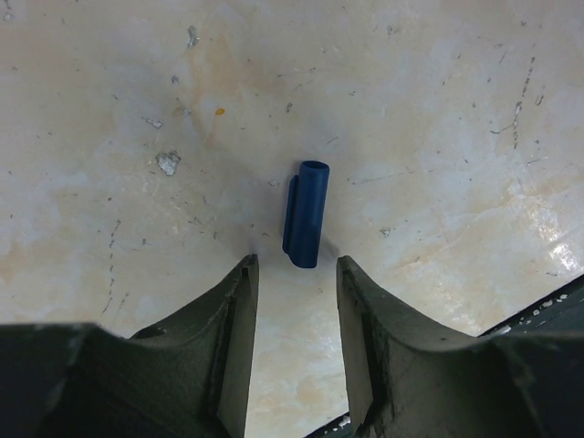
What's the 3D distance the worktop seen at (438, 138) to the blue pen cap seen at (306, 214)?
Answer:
About 2.2 inches.
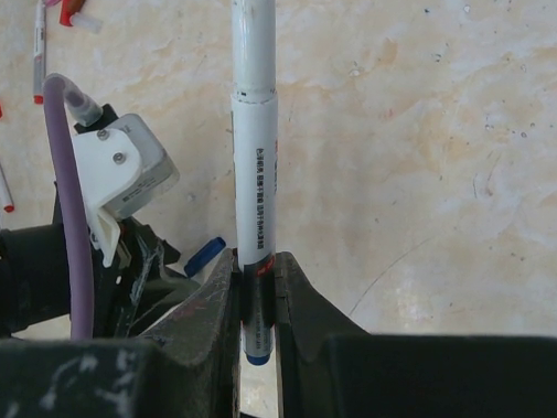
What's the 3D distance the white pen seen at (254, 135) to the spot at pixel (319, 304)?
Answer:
About 1.6 inches.
